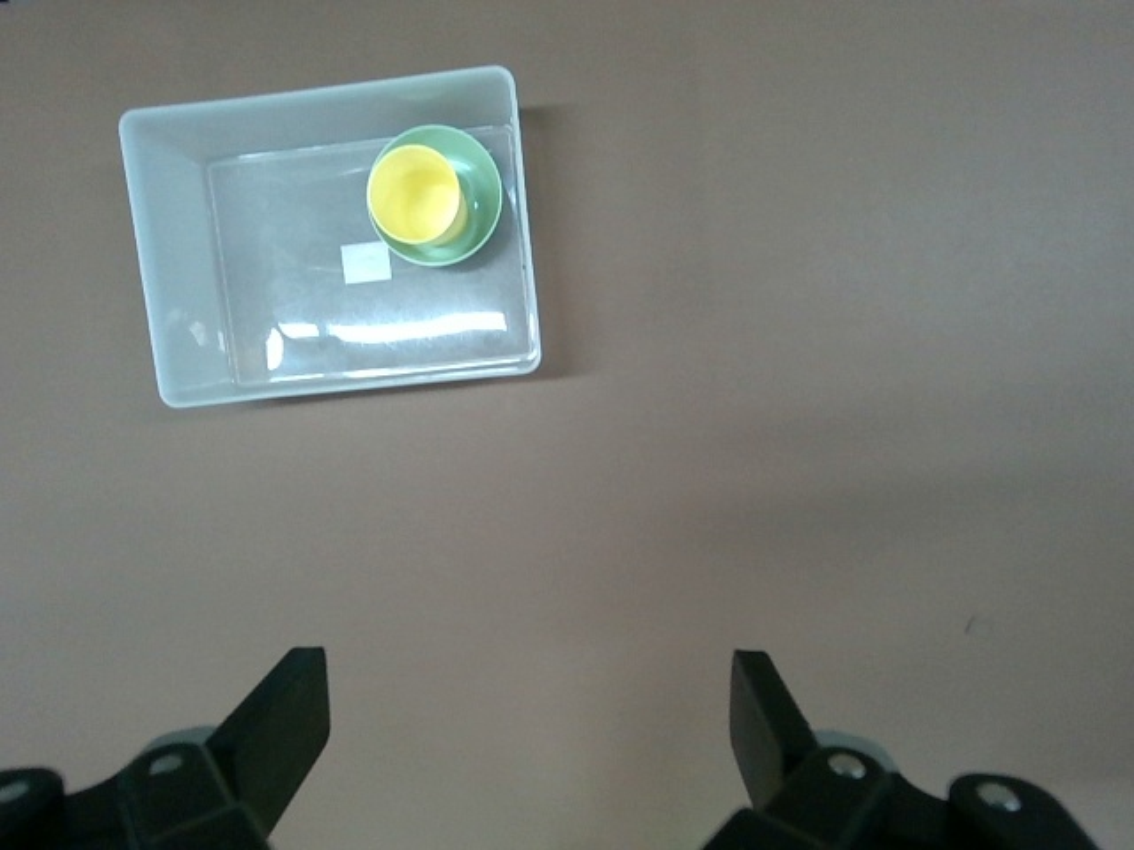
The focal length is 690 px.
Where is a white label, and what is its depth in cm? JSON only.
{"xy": [365, 264], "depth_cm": 64.2}
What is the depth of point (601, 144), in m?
0.62
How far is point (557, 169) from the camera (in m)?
0.63
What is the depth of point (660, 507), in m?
0.65
